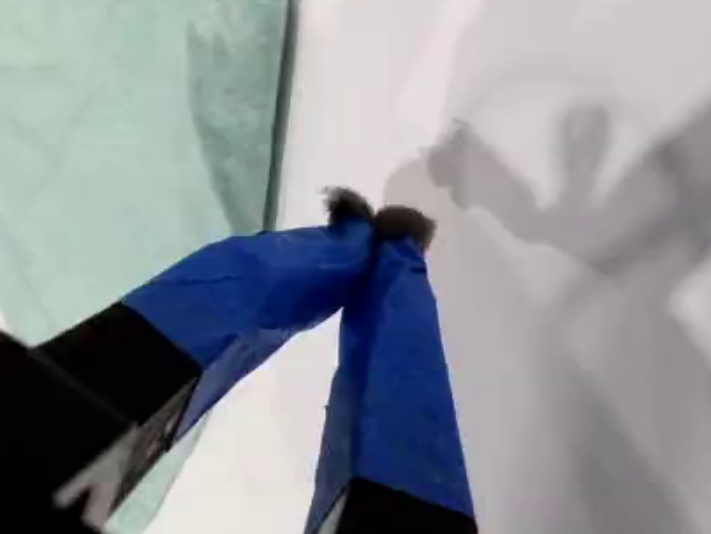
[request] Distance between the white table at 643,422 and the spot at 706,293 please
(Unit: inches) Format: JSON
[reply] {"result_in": 1.3}
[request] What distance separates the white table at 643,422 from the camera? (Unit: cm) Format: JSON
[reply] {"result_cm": 19.2}
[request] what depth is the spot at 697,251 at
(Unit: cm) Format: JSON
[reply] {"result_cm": 18.1}
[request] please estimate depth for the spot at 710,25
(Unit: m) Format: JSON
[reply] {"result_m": 0.177}
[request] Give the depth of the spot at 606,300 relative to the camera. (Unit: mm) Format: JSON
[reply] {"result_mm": 196}
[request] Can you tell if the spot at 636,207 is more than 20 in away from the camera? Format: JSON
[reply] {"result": false}
